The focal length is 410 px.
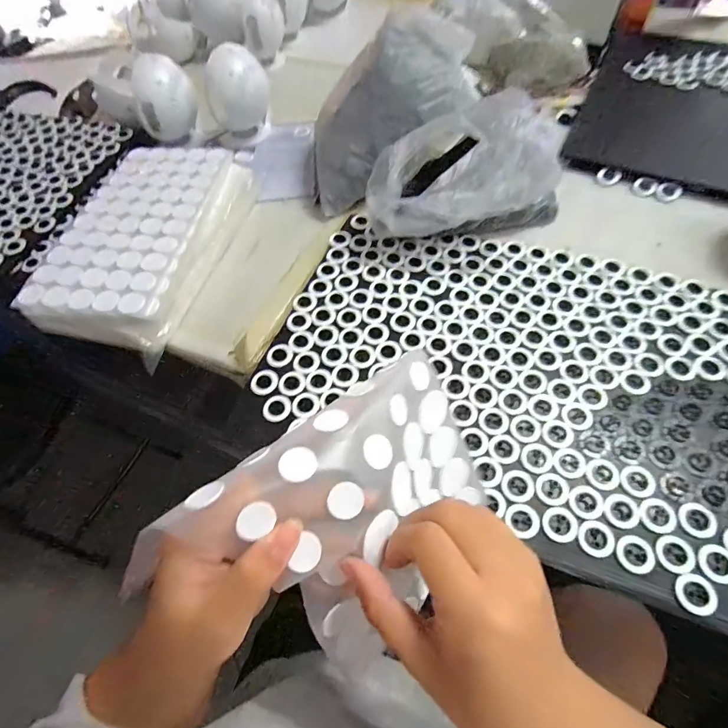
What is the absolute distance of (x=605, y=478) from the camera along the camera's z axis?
0.37m

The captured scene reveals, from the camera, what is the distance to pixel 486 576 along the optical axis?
172mm

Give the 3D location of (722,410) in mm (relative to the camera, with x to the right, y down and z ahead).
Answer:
(348, 45, 400)

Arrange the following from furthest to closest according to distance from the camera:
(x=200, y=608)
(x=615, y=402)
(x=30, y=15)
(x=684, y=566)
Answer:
1. (x=30, y=15)
2. (x=615, y=402)
3. (x=684, y=566)
4. (x=200, y=608)

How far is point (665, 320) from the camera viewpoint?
457 millimetres

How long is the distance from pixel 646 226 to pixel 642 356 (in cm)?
22.4

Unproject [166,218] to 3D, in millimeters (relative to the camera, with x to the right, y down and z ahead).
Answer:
(-250, -184, 522)

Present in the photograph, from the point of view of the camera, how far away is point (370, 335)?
0.47m

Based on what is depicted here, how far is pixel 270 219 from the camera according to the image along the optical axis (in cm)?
60.2

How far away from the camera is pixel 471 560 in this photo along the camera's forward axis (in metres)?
0.18

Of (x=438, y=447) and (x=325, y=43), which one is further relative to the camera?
(x=325, y=43)

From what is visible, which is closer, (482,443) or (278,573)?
(278,573)

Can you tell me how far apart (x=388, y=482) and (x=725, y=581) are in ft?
1.03

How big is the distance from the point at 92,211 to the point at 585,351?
626 mm

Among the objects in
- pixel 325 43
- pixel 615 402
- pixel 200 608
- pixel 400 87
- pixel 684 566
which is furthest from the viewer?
pixel 325 43

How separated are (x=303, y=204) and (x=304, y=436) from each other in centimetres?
48.8

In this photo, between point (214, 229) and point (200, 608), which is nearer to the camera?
point (200, 608)

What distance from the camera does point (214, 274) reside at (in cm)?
54.1

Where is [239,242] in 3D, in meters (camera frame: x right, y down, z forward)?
(-0.174, -0.170, 0.576)

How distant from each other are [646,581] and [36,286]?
66.9 centimetres

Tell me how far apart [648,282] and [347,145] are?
0.41m

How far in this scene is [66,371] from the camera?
18.74 inches

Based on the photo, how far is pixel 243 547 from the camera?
186 millimetres
